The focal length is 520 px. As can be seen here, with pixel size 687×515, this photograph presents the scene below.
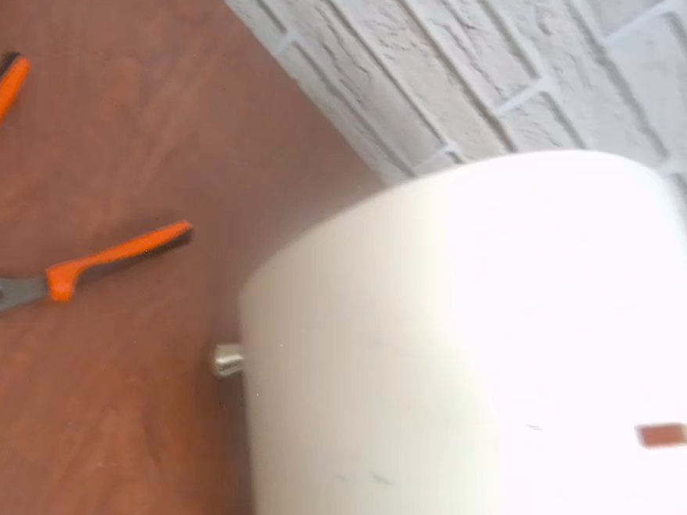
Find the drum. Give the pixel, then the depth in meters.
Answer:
(473,397), 0.201 meters

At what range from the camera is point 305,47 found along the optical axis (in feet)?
1.950

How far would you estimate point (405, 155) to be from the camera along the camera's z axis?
64.7 centimetres

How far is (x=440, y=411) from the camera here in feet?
0.664

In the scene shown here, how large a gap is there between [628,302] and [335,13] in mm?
441

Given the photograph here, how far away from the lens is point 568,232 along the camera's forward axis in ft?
0.743

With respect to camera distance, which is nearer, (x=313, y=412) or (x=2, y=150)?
(x=313, y=412)

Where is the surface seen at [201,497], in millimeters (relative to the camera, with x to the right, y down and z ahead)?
(-91, 146, 314)

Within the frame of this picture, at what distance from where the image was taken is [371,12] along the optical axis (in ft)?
1.847

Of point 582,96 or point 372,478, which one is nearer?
point 372,478

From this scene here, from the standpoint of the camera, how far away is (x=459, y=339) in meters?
0.210

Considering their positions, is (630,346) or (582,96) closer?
(630,346)

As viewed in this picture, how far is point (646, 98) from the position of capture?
546 mm

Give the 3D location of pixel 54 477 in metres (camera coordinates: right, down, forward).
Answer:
(-0.158, 0.113, 0.253)

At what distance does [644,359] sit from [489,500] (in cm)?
7.4

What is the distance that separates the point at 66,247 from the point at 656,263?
0.301m

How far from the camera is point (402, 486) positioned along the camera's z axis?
0.199m

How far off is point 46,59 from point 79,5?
6.1 cm
